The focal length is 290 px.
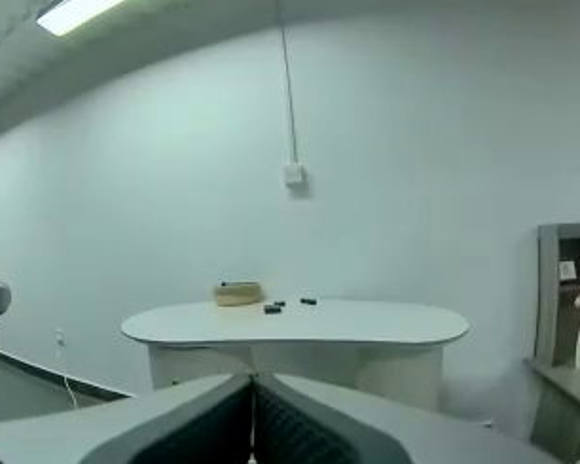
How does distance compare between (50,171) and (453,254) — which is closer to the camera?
(453,254)

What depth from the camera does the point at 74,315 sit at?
1.614 metres

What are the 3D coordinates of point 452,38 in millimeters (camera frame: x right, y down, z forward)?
(879, -998, 1255)

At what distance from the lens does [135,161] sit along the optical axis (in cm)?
154.9

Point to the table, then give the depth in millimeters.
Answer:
(296, 322), 968 millimeters

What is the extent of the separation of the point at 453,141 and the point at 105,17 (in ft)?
7.648

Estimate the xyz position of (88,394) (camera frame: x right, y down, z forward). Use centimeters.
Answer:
(-140.9, 119.5, 158.7)

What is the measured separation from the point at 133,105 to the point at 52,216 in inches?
41.12

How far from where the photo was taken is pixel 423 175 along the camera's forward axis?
1275mm

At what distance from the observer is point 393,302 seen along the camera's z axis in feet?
4.206

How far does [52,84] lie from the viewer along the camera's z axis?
1.753m

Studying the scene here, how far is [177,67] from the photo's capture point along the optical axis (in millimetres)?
1523

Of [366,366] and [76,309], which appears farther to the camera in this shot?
[76,309]

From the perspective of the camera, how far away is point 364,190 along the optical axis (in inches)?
52.01

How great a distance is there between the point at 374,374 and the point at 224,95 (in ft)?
4.872

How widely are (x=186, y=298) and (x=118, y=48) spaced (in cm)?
184.4

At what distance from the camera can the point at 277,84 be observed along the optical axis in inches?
55.40
